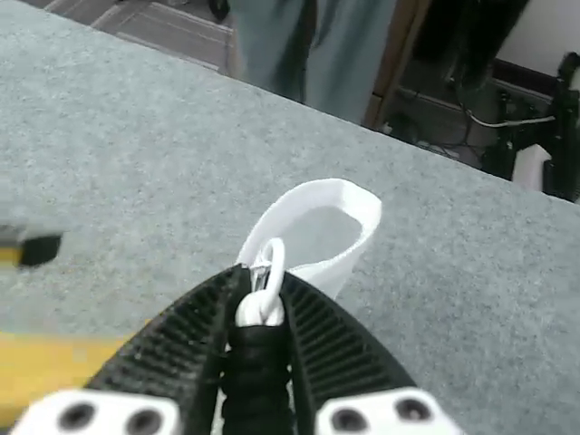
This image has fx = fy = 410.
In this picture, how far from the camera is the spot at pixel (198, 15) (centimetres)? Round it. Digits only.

158

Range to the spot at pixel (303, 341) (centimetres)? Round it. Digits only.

10

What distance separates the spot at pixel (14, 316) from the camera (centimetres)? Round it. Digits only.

36

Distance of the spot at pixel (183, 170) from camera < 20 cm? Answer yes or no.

No

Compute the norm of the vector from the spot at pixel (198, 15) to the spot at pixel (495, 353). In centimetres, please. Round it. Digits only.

159

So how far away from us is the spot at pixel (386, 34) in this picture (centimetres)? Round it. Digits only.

84

